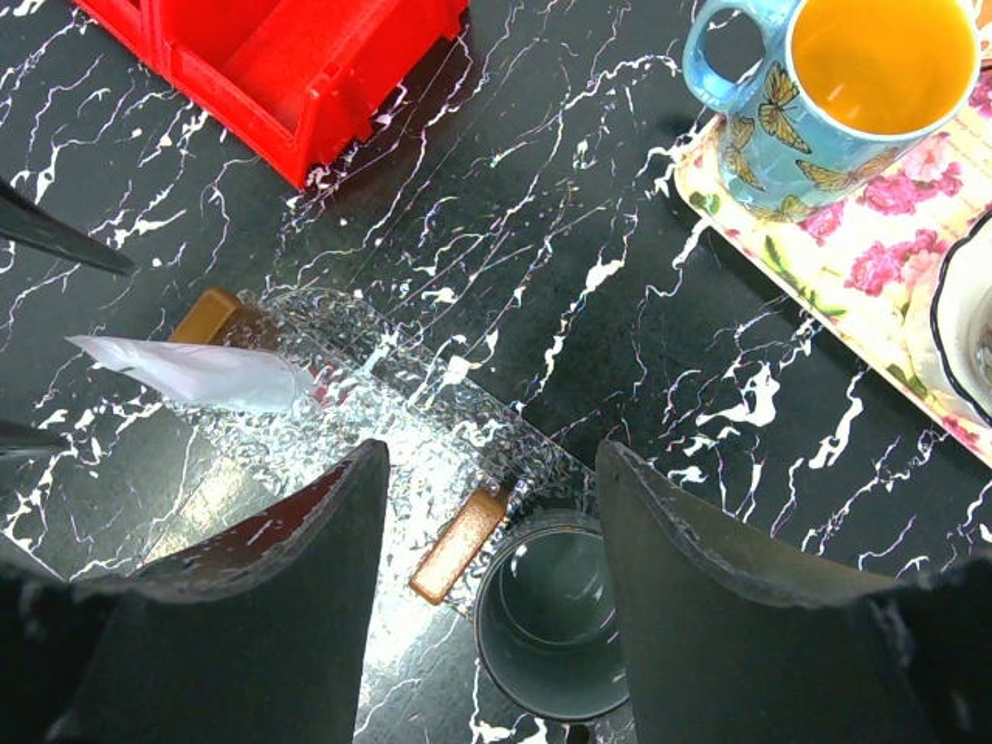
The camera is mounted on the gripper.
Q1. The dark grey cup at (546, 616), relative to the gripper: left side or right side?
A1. right

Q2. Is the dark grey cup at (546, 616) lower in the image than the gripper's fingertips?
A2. yes

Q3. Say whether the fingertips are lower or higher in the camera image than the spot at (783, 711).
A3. higher

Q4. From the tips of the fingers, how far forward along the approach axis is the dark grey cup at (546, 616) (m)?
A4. roughly 0.042 meters

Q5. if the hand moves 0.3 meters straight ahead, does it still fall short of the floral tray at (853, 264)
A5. no

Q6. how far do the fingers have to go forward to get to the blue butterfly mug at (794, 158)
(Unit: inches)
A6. roughly 7.8 inches

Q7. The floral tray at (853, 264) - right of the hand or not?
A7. yes

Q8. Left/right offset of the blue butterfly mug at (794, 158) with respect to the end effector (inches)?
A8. right 5.9 inches

